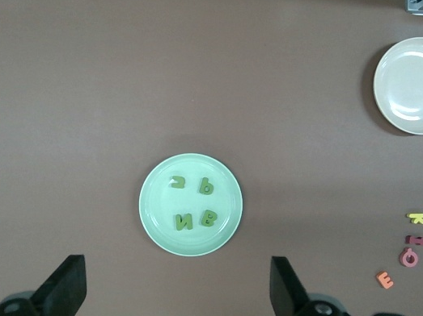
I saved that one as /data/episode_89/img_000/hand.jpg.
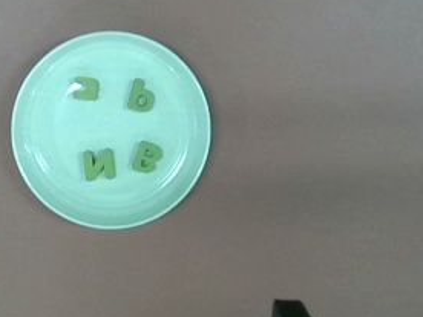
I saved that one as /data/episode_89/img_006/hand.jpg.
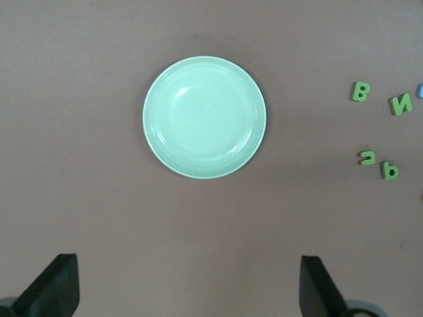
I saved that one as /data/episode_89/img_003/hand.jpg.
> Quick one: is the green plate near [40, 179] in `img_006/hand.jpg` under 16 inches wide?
yes
